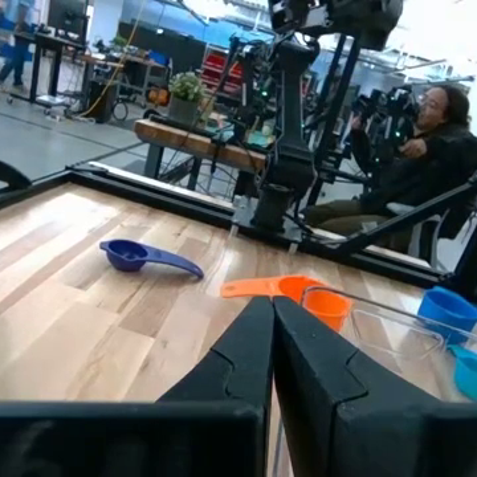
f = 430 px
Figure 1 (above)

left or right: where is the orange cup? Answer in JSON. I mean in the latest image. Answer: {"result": "right"}
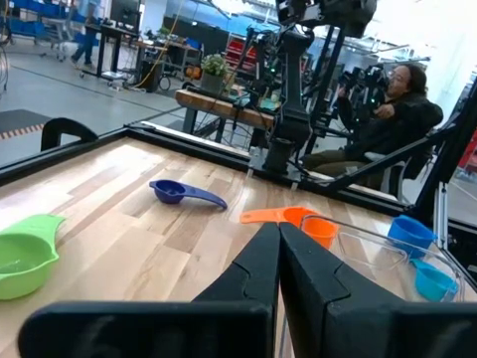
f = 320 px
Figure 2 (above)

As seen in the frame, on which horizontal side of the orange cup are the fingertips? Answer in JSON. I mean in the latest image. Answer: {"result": "left"}
